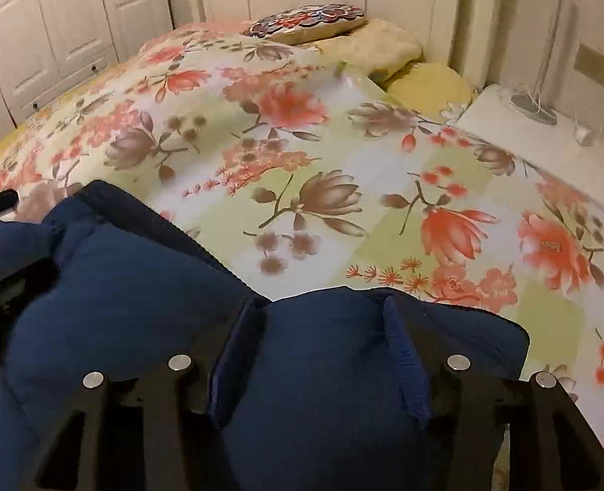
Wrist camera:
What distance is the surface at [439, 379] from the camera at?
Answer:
About 0.07 meters from the camera.
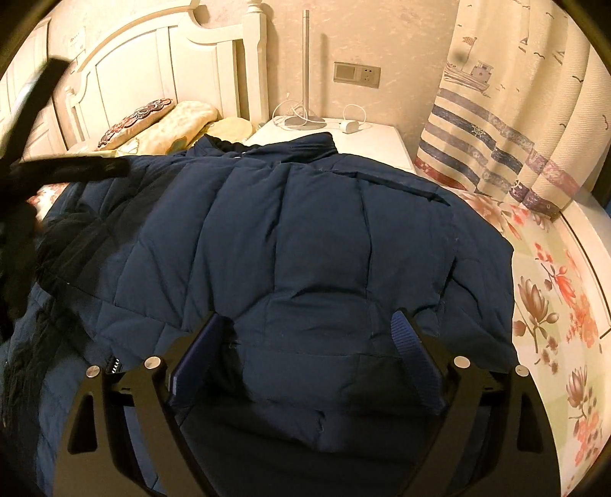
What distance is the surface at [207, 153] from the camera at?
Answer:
About 0.27 meters from the camera.
